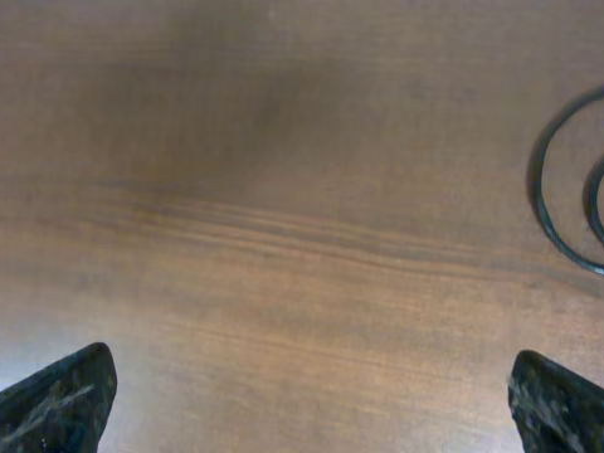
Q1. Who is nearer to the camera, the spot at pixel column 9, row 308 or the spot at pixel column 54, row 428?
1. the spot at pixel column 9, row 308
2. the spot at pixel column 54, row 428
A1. 2

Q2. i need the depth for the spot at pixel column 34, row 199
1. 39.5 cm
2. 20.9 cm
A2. 1

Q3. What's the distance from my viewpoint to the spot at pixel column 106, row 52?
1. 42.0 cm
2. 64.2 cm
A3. 1

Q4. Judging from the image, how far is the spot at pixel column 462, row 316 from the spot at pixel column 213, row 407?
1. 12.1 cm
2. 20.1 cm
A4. 2

